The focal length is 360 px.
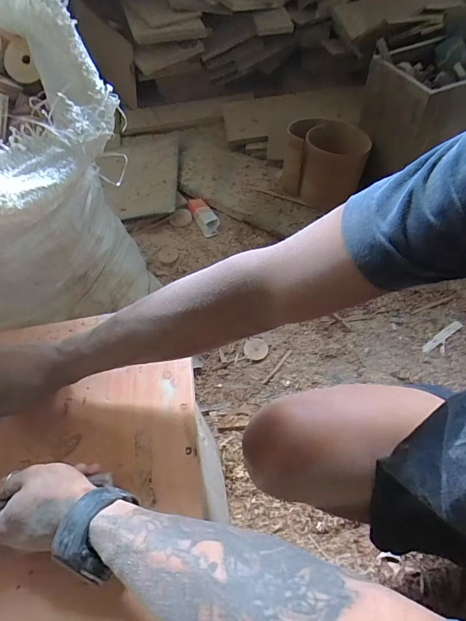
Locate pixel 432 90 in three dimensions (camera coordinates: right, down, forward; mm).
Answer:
(396, -437, 721)

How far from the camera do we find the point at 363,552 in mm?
591

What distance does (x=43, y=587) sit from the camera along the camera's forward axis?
334mm

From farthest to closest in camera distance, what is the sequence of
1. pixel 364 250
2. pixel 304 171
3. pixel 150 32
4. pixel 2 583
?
1. pixel 150 32
2. pixel 304 171
3. pixel 2 583
4. pixel 364 250

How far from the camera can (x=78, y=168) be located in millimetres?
344

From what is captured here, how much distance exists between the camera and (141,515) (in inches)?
10.90

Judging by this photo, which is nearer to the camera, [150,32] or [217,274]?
[217,274]

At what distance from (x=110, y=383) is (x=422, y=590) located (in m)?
0.565

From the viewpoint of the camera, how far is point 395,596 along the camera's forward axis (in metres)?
0.187

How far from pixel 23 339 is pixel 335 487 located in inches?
17.32

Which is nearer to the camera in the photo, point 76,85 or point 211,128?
point 76,85

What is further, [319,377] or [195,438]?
[319,377]

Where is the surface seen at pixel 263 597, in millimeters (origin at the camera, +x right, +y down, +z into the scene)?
(17, 156, 196)

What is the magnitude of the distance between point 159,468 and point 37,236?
389mm

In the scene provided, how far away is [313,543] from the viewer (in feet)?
1.948

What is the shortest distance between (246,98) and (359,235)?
1215 millimetres

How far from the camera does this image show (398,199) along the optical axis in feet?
0.767

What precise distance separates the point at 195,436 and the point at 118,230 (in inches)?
21.11

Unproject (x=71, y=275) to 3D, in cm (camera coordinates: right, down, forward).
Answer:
(-29.5, -6.4, 66.5)

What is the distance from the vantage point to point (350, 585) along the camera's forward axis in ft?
0.640

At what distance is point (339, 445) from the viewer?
346 mm

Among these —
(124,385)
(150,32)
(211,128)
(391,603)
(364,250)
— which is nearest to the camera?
(391,603)

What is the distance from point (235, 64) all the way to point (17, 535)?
143.5 centimetres
